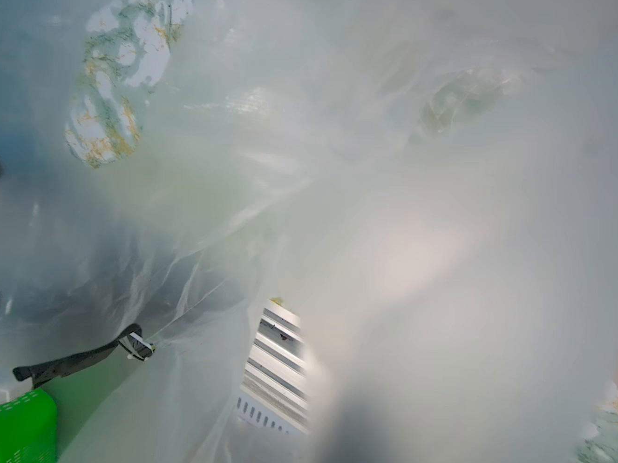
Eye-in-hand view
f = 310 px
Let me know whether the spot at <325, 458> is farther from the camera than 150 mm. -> Yes.
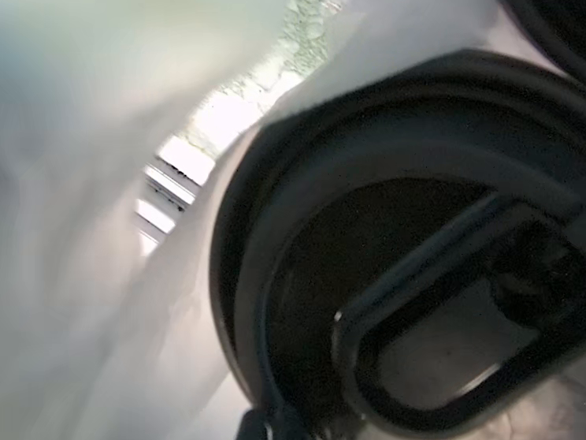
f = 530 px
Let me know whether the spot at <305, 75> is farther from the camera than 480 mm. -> No.
